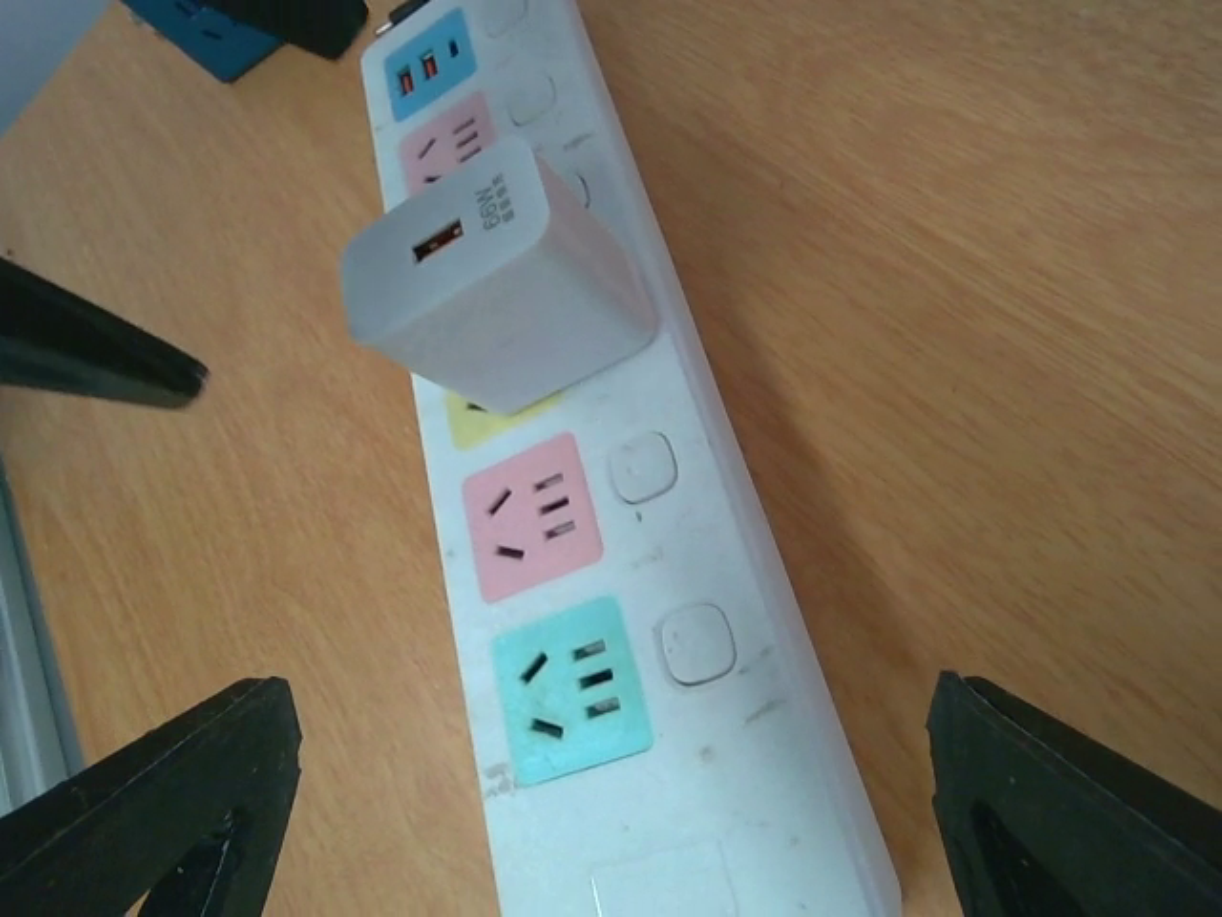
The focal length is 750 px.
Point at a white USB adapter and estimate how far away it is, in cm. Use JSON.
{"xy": [489, 285], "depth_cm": 14.3}
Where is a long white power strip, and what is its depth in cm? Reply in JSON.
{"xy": [663, 763], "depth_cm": 15.1}
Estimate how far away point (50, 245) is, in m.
0.400
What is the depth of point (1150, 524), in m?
0.152
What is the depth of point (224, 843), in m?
0.081
